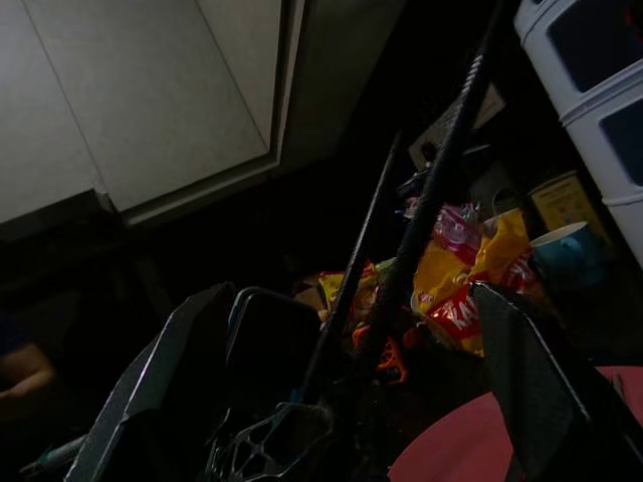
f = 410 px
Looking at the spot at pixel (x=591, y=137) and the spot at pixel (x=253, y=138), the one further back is the spot at pixel (x=253, y=138).
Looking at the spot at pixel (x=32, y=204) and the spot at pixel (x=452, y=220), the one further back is the spot at pixel (x=32, y=204).
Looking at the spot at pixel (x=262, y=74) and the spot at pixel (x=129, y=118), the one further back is the spot at pixel (x=129, y=118).
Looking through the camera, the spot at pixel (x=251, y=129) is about 132.8 cm away.
